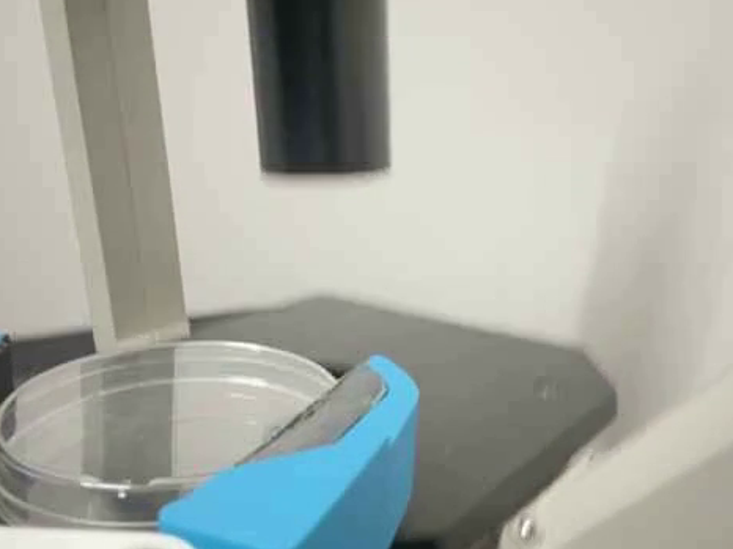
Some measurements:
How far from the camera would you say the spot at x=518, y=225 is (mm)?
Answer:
426 millimeters
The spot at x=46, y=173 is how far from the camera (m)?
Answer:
0.743 meters
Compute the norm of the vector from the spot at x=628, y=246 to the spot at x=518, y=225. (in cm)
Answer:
7.6 centimeters
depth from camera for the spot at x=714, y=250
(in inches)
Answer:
13.0 inches
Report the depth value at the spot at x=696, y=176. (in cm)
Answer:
33.6 centimeters
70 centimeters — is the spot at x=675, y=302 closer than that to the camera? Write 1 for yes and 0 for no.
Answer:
1
